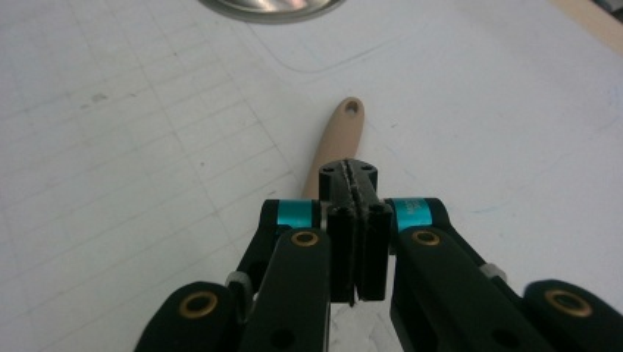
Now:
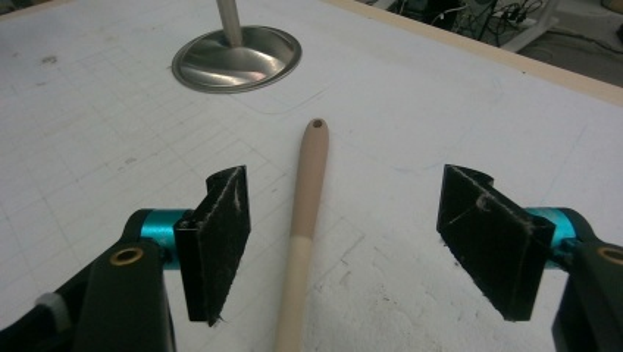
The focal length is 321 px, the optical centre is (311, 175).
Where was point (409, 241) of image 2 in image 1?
hidden
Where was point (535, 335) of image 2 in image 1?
out of view
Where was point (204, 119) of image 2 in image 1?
[207, 56]
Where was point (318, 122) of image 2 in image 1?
[353, 103]
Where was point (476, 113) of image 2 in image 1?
[570, 141]
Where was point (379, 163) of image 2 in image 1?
[418, 187]
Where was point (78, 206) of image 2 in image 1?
[23, 150]
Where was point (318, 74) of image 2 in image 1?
[373, 19]
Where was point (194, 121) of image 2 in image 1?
[193, 55]
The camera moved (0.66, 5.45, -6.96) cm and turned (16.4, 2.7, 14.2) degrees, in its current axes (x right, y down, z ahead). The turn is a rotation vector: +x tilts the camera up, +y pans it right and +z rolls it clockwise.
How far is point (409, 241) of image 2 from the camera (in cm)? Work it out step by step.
In image 1: hidden, so can't triangulate
Estimated depth ≈ 20.7 cm
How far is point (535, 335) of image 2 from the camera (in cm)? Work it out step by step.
In image 1: out of view, so can't triangulate
Estimated depth ≈ 16.9 cm
